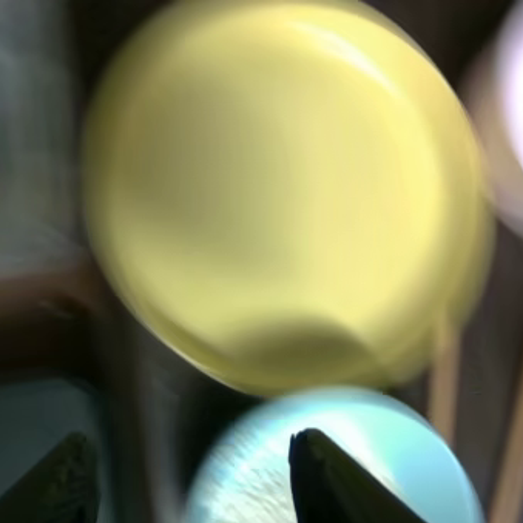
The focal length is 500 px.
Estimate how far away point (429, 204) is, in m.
0.25
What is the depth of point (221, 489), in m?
0.20
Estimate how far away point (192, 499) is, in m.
0.23
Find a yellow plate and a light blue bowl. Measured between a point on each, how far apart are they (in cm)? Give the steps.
Yellow plate: pixel (289, 221), depth ≈ 24.2 cm
Light blue bowl: pixel (381, 432), depth ≈ 21.6 cm
Gap in the image plane ≈ 10.1 cm
Depth gap = 24.2 - 21.6 = 2.6 cm
Total distance = sqrt(gap in the image plane^2 + depth gap^2) = sqrt(10.1^2 + 2.6^2) = 10.4 cm
